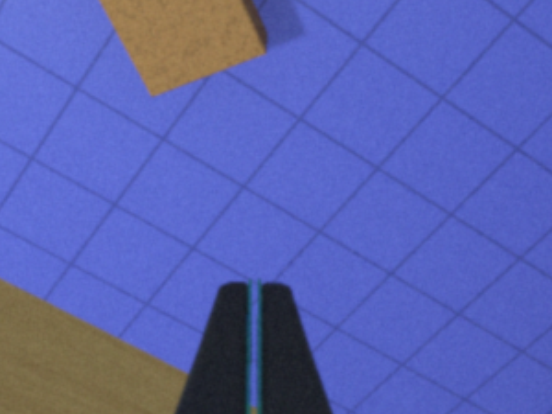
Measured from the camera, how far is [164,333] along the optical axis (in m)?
0.413

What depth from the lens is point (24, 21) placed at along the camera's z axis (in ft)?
1.028

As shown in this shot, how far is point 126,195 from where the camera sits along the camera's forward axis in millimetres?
363

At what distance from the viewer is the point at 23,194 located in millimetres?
363

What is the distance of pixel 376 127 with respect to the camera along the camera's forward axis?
34.2 cm

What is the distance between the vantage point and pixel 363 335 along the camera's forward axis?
16.26 inches
